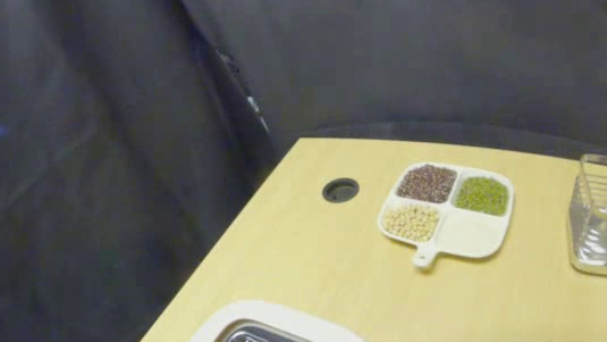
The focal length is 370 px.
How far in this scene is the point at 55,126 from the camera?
531mm

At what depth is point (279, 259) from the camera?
1.523 ft

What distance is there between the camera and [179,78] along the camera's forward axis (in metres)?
0.703

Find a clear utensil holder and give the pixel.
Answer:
(604, 228)

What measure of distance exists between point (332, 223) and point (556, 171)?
356 mm

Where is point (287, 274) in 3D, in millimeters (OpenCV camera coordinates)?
(-18, 144, 439)

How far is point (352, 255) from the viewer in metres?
0.441

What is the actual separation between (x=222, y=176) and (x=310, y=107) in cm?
25.1

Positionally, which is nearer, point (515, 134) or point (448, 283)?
point (448, 283)

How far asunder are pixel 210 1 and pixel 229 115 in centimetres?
29.6

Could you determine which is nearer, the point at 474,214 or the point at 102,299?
the point at 474,214

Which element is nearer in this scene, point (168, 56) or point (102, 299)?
point (102, 299)

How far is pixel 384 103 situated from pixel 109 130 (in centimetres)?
50.2

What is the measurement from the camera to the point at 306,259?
1.482 ft

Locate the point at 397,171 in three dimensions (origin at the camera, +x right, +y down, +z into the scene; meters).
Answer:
(0.144, -0.005, 0.563)

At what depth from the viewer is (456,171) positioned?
50.1 centimetres

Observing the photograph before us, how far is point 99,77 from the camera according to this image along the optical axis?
58.7cm

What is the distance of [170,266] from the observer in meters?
0.703
